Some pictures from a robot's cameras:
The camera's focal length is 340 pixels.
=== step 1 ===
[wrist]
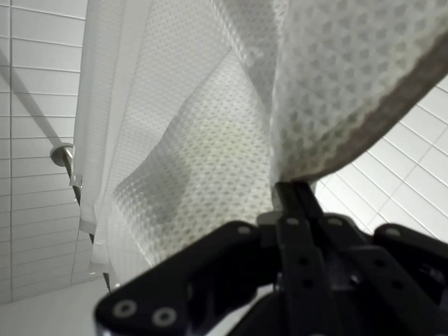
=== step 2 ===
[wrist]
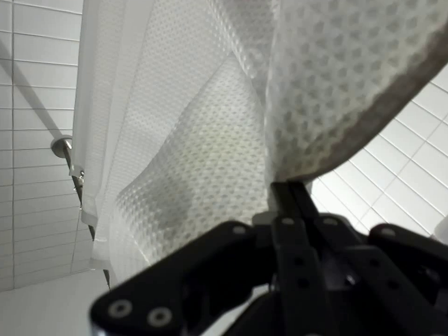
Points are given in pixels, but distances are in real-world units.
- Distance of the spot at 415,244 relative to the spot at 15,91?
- about 106.0 cm
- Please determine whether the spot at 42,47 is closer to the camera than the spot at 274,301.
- no
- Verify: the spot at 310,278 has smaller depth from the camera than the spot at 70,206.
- yes
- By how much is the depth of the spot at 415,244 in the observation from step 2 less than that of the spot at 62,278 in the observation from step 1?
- 132.4 cm
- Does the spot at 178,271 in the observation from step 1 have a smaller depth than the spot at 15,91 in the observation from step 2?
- yes
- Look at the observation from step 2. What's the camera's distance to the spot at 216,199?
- about 18.8 cm
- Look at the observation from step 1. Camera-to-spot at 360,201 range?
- about 123.2 cm
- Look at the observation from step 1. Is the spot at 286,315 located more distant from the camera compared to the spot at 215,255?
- no
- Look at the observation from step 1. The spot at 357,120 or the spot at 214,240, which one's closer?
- the spot at 214,240
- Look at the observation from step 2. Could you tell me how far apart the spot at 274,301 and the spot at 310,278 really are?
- about 1.1 cm
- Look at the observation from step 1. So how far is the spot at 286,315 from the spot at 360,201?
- about 125.5 cm
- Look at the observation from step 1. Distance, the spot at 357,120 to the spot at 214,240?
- about 8.5 cm
